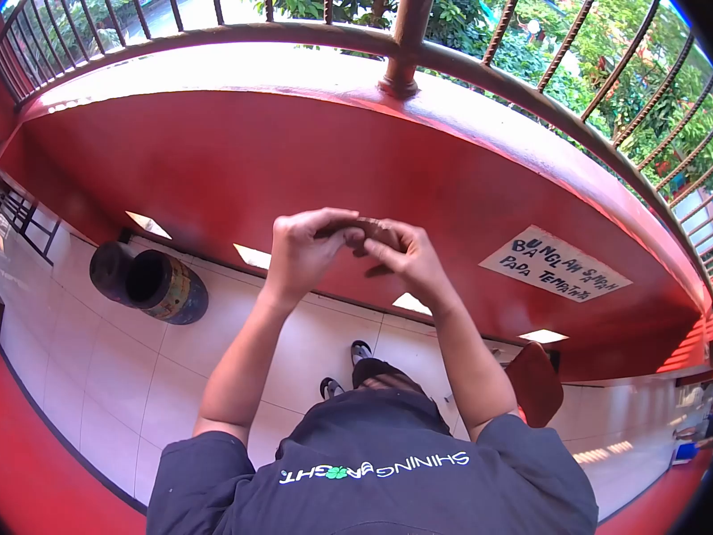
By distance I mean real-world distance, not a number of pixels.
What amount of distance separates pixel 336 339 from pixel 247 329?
3.730 feet

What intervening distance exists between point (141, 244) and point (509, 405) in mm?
2064

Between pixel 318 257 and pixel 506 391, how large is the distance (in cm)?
32.1

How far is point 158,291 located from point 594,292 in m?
1.65

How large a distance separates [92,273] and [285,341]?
3.726 feet

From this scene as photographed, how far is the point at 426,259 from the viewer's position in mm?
330

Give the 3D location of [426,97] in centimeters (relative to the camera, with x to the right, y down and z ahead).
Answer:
(12.0, -27.8, 37.9)

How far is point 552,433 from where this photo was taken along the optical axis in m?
0.26

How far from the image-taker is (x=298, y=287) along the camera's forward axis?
31.6 centimetres

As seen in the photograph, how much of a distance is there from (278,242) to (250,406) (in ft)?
0.77

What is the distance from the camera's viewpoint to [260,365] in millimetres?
336

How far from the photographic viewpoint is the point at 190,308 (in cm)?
116.0

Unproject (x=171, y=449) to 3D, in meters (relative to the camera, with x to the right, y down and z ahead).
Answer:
(-0.237, 0.242, 0.238)

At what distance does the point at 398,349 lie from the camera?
57.64 inches

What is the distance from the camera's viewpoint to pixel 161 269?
95.0cm

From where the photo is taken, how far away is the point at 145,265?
0.96 meters

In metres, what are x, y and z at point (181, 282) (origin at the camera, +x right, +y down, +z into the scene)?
(-0.777, 0.069, 1.045)

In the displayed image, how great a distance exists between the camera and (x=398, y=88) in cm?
36.0
